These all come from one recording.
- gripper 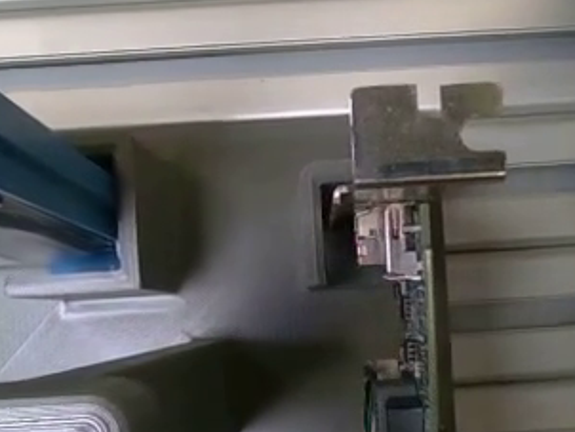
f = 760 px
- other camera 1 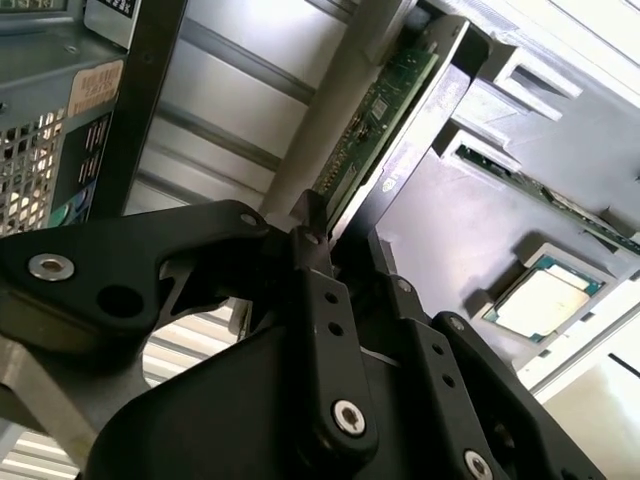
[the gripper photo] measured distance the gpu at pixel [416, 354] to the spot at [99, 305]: 4.2 in
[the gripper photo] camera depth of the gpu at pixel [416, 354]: 5.9 in
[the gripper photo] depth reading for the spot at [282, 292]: 8.5 in
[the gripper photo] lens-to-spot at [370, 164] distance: 5.2 in
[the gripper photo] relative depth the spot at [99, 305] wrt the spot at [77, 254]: 1.2 in
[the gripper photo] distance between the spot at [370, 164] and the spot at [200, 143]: 4.0 in
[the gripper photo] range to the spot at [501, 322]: 8.6 in
